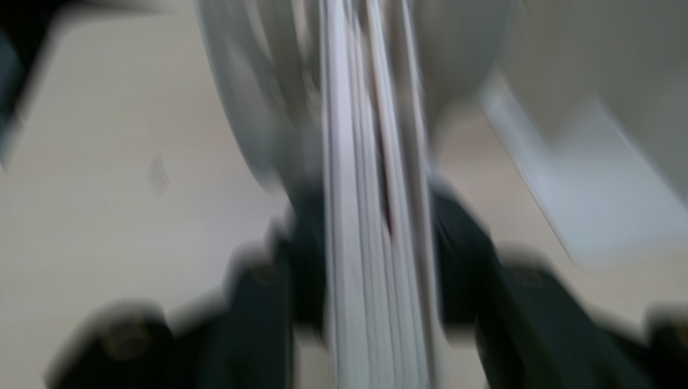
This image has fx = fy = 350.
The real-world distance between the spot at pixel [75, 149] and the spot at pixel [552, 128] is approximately 32.1 cm.
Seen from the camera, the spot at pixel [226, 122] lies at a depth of 26.0 cm.
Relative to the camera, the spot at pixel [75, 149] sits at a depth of 24.9 cm.
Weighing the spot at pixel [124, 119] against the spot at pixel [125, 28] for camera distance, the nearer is the spot at pixel [124, 119].
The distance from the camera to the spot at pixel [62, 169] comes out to 24.0 cm.
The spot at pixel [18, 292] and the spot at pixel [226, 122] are 15.8 cm apart.
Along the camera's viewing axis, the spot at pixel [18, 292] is 19.6 cm out.
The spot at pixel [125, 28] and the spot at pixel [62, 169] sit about 16.2 cm from each other.
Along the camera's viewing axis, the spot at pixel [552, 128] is 21.4 cm out.
